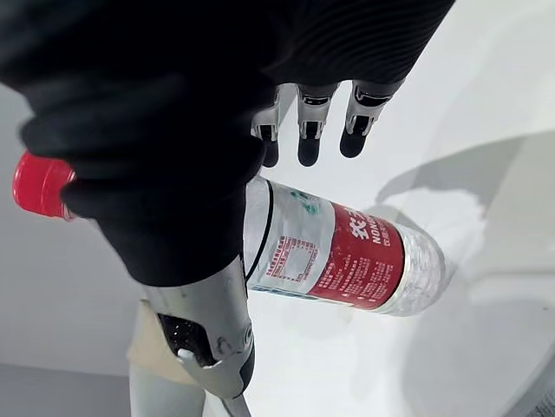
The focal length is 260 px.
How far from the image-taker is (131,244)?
61 mm

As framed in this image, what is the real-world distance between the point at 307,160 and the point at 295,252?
77 mm

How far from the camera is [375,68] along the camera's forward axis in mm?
70

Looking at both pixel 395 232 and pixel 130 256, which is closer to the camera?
pixel 130 256

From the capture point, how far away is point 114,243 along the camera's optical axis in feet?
0.216

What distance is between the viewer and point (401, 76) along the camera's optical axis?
0.081m

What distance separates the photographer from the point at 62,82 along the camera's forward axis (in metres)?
0.039

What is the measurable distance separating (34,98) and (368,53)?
0.222 ft

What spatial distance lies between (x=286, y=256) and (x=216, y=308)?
5.3cm

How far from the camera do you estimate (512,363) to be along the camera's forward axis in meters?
0.125

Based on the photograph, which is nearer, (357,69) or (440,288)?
(357,69)

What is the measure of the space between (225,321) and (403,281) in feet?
0.380

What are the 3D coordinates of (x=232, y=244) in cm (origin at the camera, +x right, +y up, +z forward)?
(-1.0, -0.7, 6.8)

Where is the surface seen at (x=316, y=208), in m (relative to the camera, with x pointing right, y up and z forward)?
(0.023, 0.004, 0.128)

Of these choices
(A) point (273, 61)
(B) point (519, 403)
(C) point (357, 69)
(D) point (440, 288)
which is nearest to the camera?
(A) point (273, 61)

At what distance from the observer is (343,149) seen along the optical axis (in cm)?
15.0

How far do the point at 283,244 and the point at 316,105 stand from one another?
6.9 centimetres

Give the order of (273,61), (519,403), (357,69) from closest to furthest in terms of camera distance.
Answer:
(273,61)
(357,69)
(519,403)

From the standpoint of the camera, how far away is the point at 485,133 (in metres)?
0.168

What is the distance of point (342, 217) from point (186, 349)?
0.094 metres

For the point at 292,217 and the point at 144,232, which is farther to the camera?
the point at 292,217

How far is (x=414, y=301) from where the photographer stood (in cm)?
15.9

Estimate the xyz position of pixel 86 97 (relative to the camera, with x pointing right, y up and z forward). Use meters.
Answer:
(-0.029, 0.019, 0.042)
